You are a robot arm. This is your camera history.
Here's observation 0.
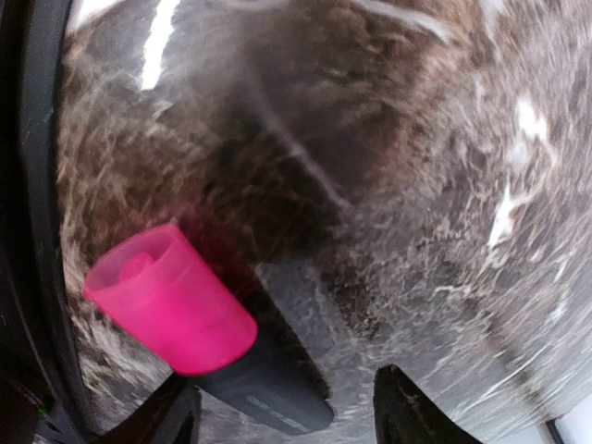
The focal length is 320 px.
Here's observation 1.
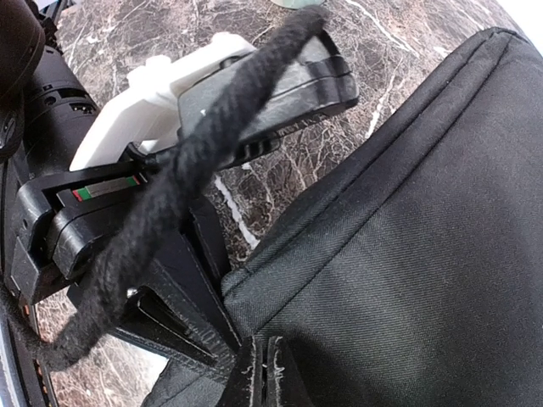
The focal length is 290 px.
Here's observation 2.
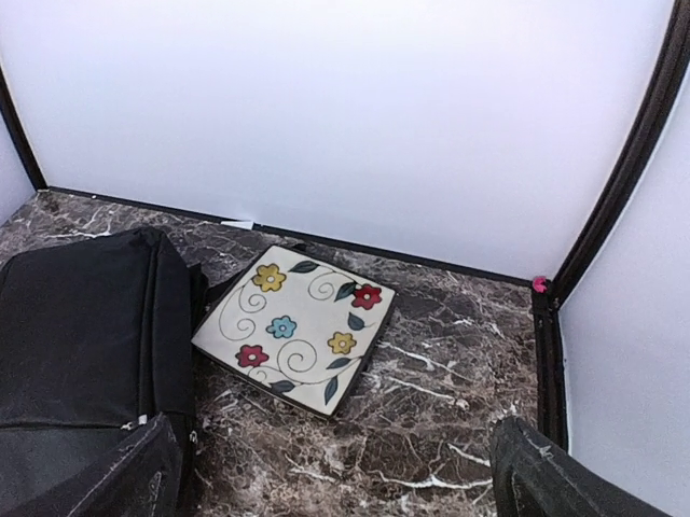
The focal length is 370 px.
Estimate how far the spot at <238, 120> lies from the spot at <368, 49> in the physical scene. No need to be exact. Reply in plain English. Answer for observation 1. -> Taking depth into account, the spot at <368, 49> and the spot at <238, 120> are 28 cm apart.
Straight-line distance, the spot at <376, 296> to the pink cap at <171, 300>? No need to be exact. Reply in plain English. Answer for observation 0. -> A string stretched from the spot at <376, 296> to the pink cap at <171, 300> would measure 5 cm.
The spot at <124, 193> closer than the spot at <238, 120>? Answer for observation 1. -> no
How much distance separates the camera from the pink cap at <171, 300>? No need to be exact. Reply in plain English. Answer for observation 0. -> The estimated depth of the pink cap at <171, 300> from the camera is 6 cm.
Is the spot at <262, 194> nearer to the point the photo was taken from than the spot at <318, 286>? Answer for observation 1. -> no
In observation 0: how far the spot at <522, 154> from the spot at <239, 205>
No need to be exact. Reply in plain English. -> The spot at <522, 154> and the spot at <239, 205> sit about 7 cm from each other.
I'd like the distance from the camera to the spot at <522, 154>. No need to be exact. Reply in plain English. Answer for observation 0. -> The range from the camera to the spot at <522, 154> is 6 cm.
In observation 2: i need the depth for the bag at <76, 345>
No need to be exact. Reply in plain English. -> The bag at <76, 345> lies at roughly 33 cm from the camera.
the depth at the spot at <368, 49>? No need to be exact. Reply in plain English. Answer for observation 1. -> The spot at <368, 49> lies at roughly 25 cm from the camera.
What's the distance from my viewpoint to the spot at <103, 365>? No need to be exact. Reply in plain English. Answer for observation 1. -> Along the camera's viewing axis, the spot at <103, 365> is 18 cm out.
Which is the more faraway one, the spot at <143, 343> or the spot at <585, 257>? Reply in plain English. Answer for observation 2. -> In terms of distance to the camera, between the spot at <143, 343> and the spot at <585, 257> the larger belongs to the spot at <585, 257>.
